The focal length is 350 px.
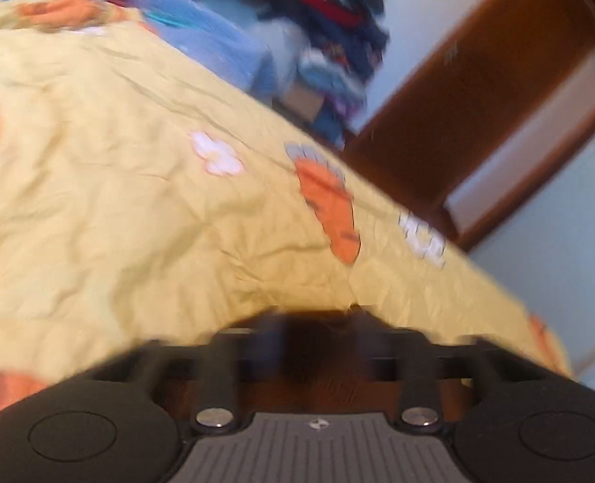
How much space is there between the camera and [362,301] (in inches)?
13.25

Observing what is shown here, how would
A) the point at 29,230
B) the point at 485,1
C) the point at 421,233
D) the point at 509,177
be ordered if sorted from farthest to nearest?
the point at 509,177, the point at 485,1, the point at 421,233, the point at 29,230

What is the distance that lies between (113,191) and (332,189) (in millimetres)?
282

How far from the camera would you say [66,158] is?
218 mm

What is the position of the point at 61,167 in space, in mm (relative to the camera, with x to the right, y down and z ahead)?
(-175, -52, 211)

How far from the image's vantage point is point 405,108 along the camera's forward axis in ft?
7.236

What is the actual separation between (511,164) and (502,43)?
2.864ft

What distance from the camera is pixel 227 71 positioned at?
58.7 cm

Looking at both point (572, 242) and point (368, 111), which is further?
point (368, 111)

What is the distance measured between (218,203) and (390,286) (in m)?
0.210

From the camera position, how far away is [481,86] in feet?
6.696

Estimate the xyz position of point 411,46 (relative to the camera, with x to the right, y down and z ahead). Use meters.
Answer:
(0.726, -1.263, 1.929)

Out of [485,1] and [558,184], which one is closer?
[558,184]

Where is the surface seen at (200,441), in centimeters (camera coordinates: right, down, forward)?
(-1.8, 3.6, 5.4)

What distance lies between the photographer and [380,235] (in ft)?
1.467

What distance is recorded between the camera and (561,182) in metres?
1.135

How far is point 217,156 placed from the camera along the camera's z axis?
0.334 m

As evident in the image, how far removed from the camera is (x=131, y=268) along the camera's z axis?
206mm

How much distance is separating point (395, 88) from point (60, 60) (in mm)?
2247

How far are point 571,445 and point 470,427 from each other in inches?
0.84

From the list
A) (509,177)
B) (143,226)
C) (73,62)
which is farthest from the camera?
(509,177)

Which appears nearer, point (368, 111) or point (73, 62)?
point (73, 62)

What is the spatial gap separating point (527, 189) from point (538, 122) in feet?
4.073
